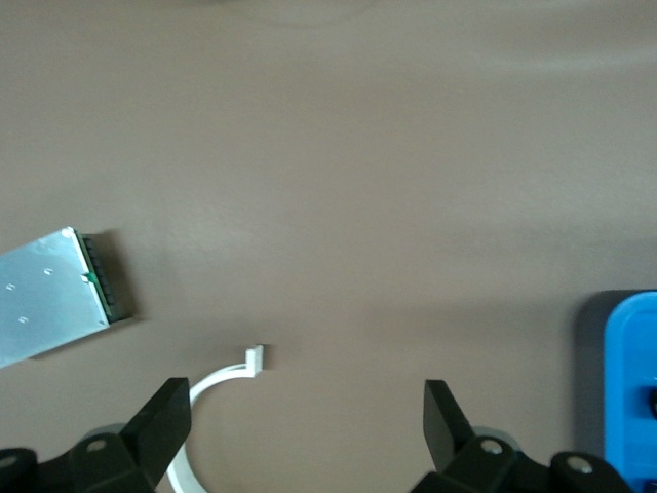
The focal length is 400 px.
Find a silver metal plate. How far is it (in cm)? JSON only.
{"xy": [46, 296], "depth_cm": 36.7}
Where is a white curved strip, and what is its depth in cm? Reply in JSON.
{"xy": [221, 378], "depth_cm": 36.8}
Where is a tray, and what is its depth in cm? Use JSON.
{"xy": [628, 389], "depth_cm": 35.5}
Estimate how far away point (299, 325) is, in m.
0.384
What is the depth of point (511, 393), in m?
0.367
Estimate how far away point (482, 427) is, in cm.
37.1
